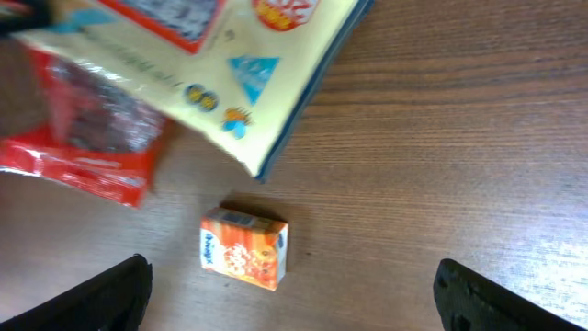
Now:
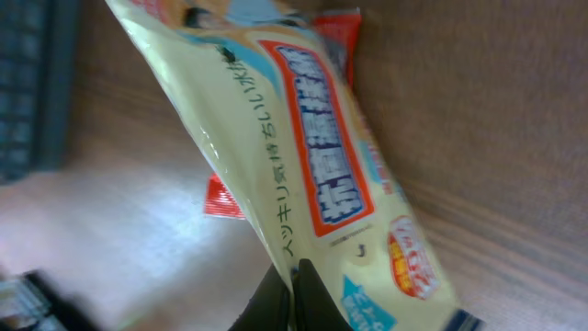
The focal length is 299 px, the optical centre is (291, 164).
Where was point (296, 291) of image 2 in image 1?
on the gripper
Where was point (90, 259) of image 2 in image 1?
[42, 288]
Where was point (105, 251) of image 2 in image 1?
[48, 274]
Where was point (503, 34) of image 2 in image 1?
out of view
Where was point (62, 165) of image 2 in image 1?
out of view
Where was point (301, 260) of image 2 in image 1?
on the gripper
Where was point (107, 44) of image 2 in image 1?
out of view
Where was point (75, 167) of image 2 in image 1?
out of view
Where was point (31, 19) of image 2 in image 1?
out of view
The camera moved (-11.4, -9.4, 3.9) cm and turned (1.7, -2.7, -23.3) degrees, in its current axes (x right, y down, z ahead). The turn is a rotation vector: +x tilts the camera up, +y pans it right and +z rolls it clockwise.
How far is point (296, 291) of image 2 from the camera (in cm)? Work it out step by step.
In image 1: it moves with the camera, so can't triangulate
Depth by eye ≈ 7.6 cm
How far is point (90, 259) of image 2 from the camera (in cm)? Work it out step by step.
In image 1: (42, 288)
Lens distortion: small
With the camera's turn undone = (42, 288) rotated by (-1.7, 2.7, 23.3) degrees = (34, 190)
Shift in y = 190 - 259 = -69 px
Pixels from centre = 190 - 164 = 26 px
Depth = (focal length × move down - pixels from centre × move ahead) / shift = (299 × (-9.4) - 26 × 3.9) / (-69) = (-2810.6 - 101.4) / (-69) = -2912 / (-69) = 42.2 cm
